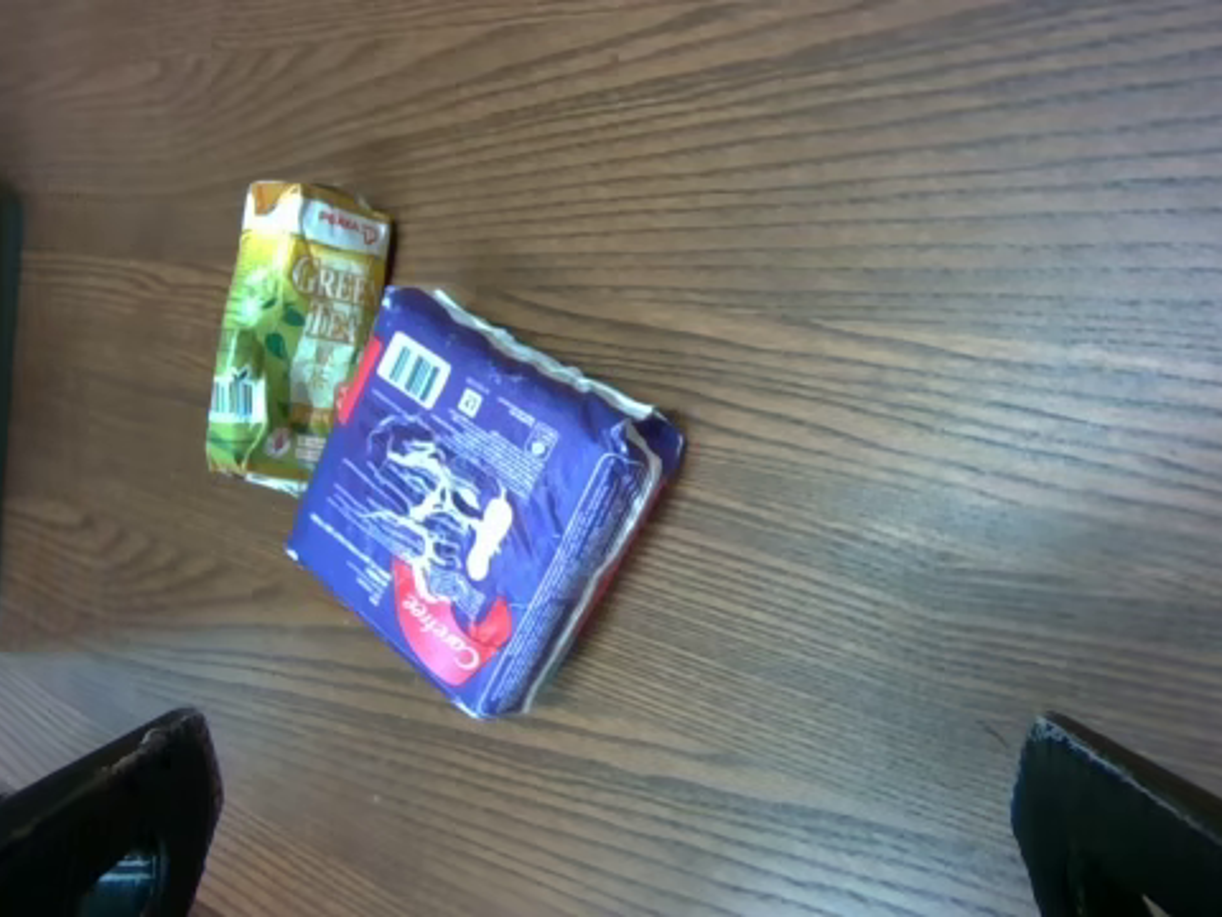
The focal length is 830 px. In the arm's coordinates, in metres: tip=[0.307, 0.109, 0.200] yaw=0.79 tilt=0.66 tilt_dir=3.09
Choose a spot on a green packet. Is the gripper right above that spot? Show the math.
Green packet: at (309, 268)
Spot straight below the gripper: (897, 583)
Error right in the image ~ -0.241 m
Error up in the image ~ 0.130 m
Image right, in the arm's axes = (cos(yaw), sin(yaw)) = (cos(0.79), sin(0.79)) = (0.704, 0.710)
Image up, in the arm's axes = (-sin(yaw), cos(yaw)) = (-0.710, 0.704)
Move = error right * image right + error up * image up = -0.241 * (0.704, 0.710) + 0.130 * (-0.710, 0.704) = (-0.262, -0.080) m
Goal = tip + move = (0.307, 0.109) + (-0.262, -0.080) = (0.045, 0.029) m
Distance to move = sqrt((-0.262)**2 + (-0.080)**2) = 0.274 m
Lined up (within 0.02 m)? 0.274 >= 0.02, so no
